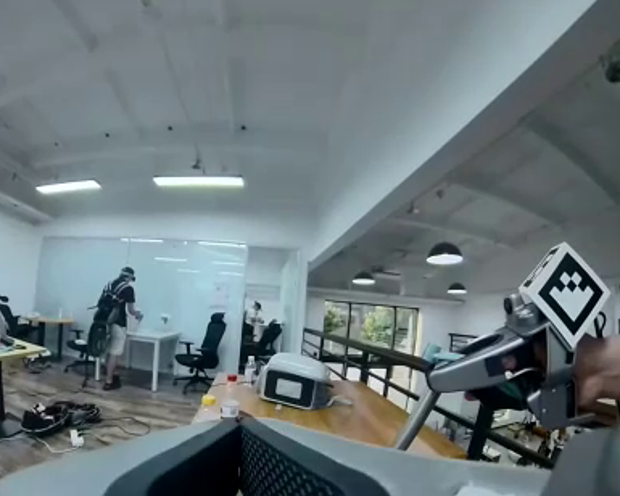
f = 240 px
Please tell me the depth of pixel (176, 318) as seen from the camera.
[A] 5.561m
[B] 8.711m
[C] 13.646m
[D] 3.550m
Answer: D
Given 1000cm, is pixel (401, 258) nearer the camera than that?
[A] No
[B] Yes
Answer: B
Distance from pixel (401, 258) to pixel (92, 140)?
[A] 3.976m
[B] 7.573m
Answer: B
